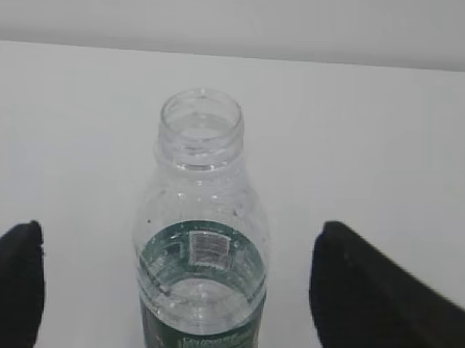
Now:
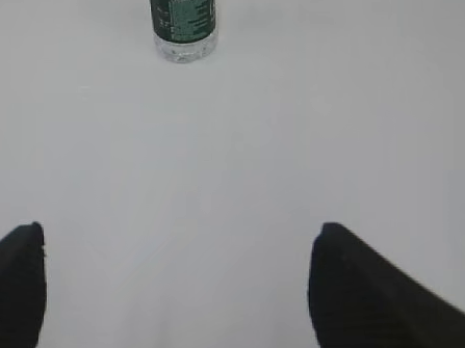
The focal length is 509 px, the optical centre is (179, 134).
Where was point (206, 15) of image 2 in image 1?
out of view
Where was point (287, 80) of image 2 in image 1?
out of view
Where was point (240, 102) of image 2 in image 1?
out of view
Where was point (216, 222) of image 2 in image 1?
out of view
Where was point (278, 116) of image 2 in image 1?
out of view
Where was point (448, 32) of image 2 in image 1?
out of view
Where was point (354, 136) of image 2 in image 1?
out of view
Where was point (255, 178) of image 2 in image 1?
out of view
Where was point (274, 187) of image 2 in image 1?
out of view
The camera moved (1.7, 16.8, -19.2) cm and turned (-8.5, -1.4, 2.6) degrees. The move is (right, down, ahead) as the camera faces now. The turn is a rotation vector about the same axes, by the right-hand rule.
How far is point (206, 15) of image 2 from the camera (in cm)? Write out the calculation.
Same point in image 1: out of view, so can't triangulate
Estimated depth ~ 44.6 cm
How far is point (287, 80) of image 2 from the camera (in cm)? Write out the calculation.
Same point in image 1: out of view, so can't triangulate
Estimated depth ~ 46.0 cm
